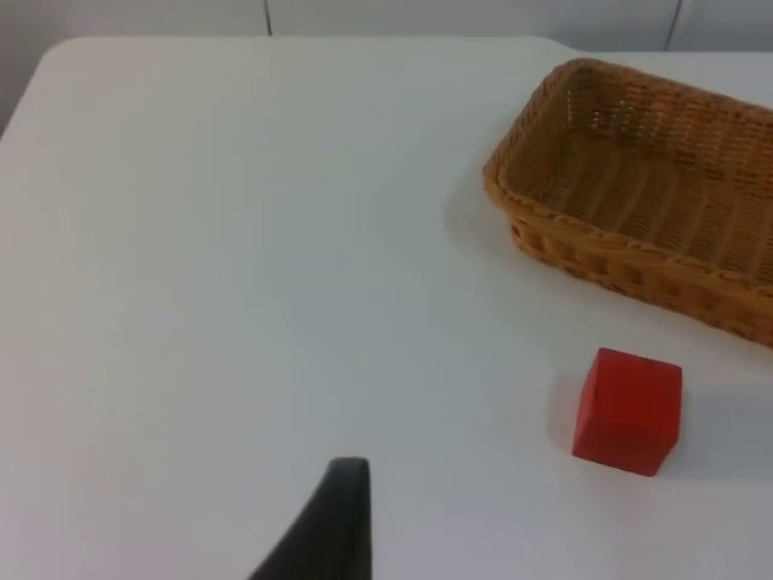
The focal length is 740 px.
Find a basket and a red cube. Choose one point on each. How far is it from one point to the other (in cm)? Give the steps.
Basket: at (628, 249), depth ≈ 46.5 cm
Red cube: at (626, 409), depth ≈ 41.1 cm
Gap across the image ≈ 9.4 cm
Depth gap = 46.5 − 41.1 = 5.4 cm
Distance = √(gap across the image² + depth gap²) = √(9.4² + 5.4²) = 10.8 cm
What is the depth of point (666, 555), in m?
0.409
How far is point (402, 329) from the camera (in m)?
0.504
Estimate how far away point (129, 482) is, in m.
0.430
